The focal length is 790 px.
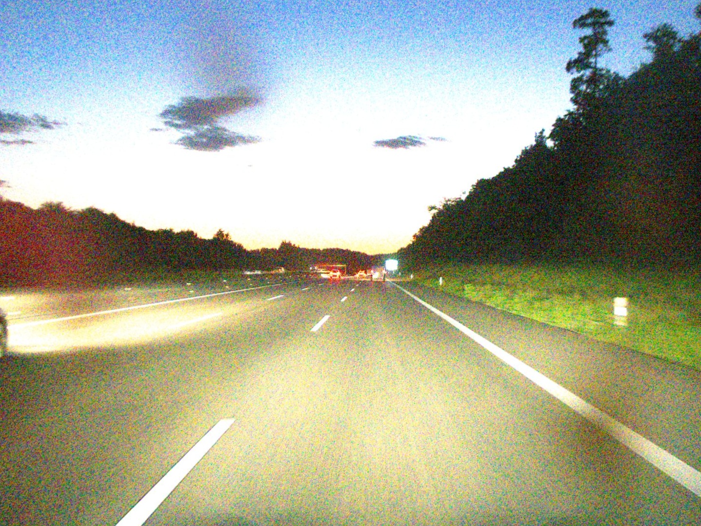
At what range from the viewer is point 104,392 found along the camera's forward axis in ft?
31.6

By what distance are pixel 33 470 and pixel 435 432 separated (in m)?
3.51

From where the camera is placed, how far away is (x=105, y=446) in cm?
681

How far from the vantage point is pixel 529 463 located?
621 cm

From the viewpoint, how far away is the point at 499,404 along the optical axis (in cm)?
900

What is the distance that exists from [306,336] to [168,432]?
10.7 m

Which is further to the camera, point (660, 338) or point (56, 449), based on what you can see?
point (660, 338)

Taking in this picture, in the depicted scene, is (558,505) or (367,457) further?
(367,457)

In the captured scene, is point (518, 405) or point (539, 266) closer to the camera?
point (518, 405)

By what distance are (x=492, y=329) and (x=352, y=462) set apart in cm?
1480

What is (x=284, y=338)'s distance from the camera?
1703cm

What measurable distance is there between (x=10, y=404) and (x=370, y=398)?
398 centimetres

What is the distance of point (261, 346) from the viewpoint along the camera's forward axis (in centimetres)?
1560

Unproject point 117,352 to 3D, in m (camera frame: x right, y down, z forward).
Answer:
(-4.05, 1.49, 13.96)

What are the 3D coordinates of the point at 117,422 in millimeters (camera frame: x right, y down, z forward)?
(-2268, 1479, 7807)

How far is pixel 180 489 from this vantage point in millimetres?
5520

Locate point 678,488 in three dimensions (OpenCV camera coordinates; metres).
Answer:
(2.39, 1.56, 5.61)

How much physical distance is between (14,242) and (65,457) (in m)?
78.0

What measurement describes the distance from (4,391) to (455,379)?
18.9 ft

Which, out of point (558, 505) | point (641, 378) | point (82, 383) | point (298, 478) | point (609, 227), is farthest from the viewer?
point (609, 227)

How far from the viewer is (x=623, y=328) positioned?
17.8m

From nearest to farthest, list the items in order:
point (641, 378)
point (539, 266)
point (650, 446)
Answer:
point (650, 446), point (641, 378), point (539, 266)

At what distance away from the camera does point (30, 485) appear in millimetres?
5583
